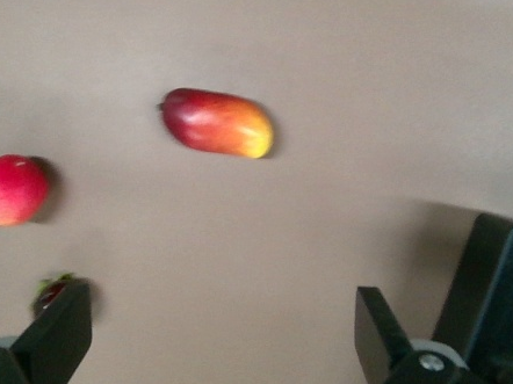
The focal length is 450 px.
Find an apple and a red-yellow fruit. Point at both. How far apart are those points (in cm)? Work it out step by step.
Apple: pixel (8, 189), depth: about 47.8 cm
Red-yellow fruit: pixel (212, 122), depth: about 44.8 cm
Gap in the image plane: about 23.2 cm
Depth gap = 47.8 - 44.8 = 3.0 cm
Distance = sqrt(gap in the image plane^2 + depth gap^2) = sqrt(23.2^2 + 3.0^2) = 23.4 cm
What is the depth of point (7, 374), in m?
0.099
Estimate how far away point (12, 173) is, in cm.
48.4
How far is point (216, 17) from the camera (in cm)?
50.1
